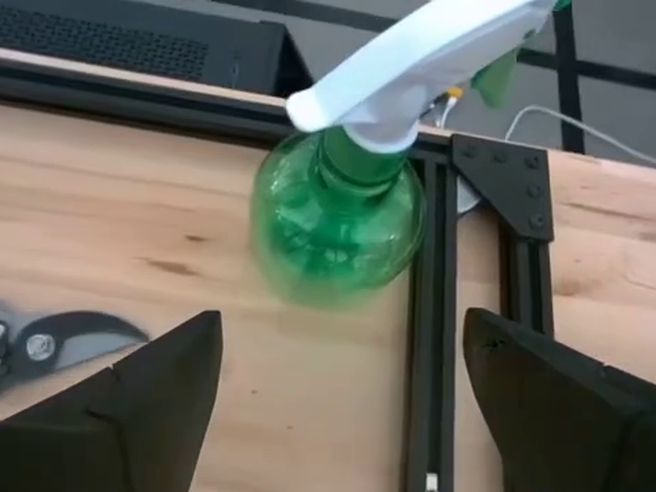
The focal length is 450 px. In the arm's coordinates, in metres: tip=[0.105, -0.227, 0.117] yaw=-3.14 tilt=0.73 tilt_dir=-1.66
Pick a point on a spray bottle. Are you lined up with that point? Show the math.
Spray bottle: at (339, 205)
Where the gripper would land, going straight down: (300, 377)
Gap right in the picture: about 0.010 m
Gap up in the picture: about 0.065 m
Picture right, in the arm's axes = (cos(yaw), sin(yaw)) = (cos(-3.14), sin(-3.14)) = (-1.000, -0.002)
Picture up, in the arm's axes = (-sin(yaw), cos(yaw)) = (0.002, -1.000)
Move = gap right * picture right + gap up * picture up = 0.010 * (-1.000, -0.002) + 0.065 * (0.002, -1.000) = (-0.010, -0.065) m
Target = tip + move = (0.105, -0.227) + (-0.010, -0.065) = (0.095, -0.292) m
Length of the move = sqrt((-0.010)^2 + (-0.065)^2) = 0.066 m
Lined up (within 0.02 m)? 0.066 >= 0.02, so no
